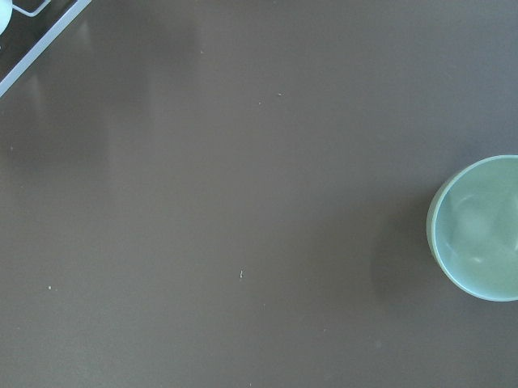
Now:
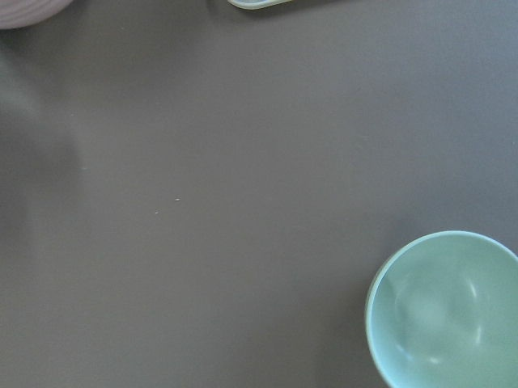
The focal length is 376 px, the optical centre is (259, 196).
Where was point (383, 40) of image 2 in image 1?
out of view
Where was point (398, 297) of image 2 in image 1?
[454, 207]
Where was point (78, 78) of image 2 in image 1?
out of view
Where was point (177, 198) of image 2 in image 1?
[281, 94]
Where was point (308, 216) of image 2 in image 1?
[391, 127]
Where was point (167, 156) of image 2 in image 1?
[277, 54]
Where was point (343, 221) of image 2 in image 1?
[421, 137]
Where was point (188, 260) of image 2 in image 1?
[283, 149]
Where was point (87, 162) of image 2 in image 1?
[207, 49]
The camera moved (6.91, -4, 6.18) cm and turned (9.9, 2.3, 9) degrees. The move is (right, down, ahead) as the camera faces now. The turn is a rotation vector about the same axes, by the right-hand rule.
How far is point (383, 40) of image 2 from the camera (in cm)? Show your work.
Same point in image 1: out of view, so can't triangulate
Depth by eye ≈ 35.6 cm
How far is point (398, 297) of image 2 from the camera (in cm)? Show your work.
Same point in image 1: (454, 207)
Lens distortion: small
Corrected for the turn = (454, 207) rotated by (-9.9, -2.3, -9) degrees = (442, 242)
Parallax in y = 242 − 297 = -55 px
Pixels from centre = 242 − 196 = 46 px
Depth = (focal length × move down − pixels from centre × move ahead) / parallax = (376 × (-4) − 46 × 6.18) / (-55) = (-1504 − 284.28) / (-55) = -1788.28 / (-55) = 32.5 cm
